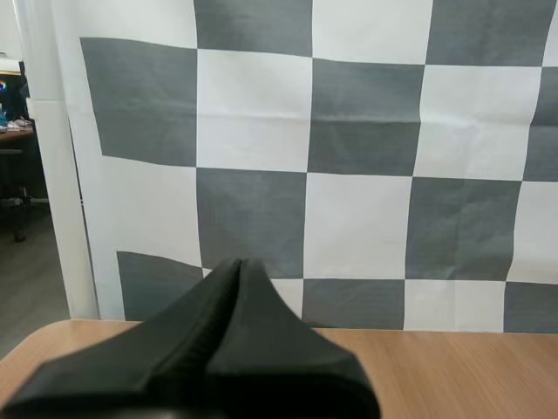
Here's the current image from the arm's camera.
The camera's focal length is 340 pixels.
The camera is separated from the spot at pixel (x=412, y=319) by 51.8 cm.
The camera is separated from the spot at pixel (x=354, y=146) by 48.1 cm.
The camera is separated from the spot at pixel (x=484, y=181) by 49.4 cm.
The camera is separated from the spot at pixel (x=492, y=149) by 48.2 cm.
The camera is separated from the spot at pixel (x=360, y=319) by 51.7 cm.
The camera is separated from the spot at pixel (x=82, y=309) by 54.2 cm.
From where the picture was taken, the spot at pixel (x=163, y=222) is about 50.0 cm away.
